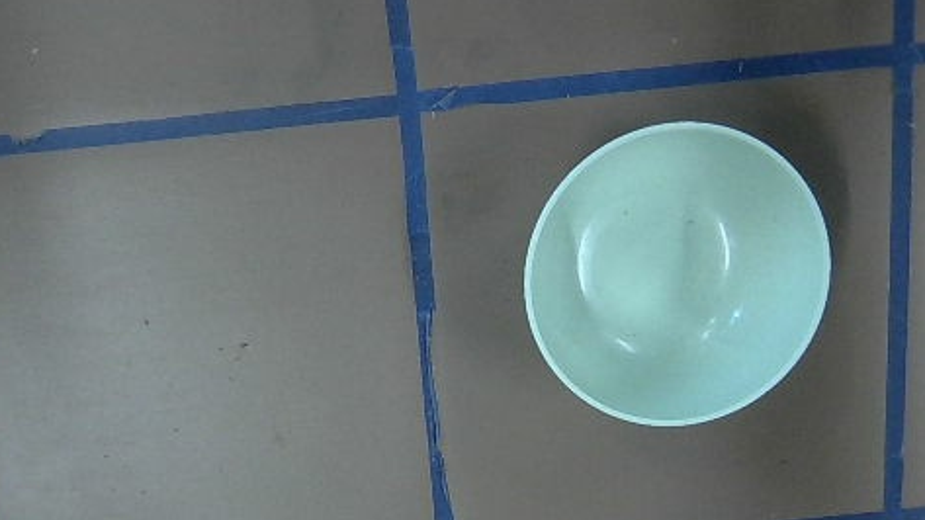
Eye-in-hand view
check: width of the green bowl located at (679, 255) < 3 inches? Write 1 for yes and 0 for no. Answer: 0
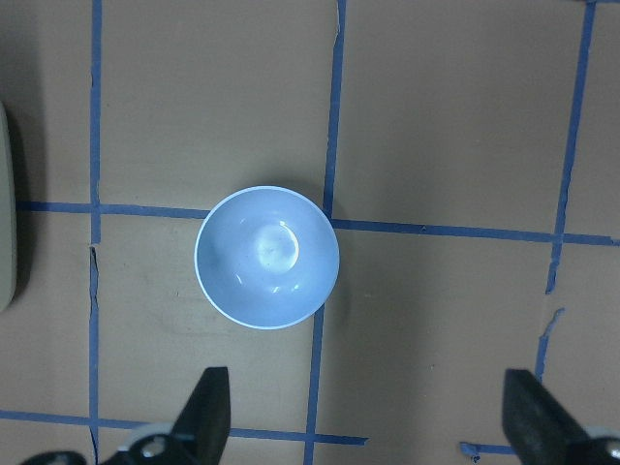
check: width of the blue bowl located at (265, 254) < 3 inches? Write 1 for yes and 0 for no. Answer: 0
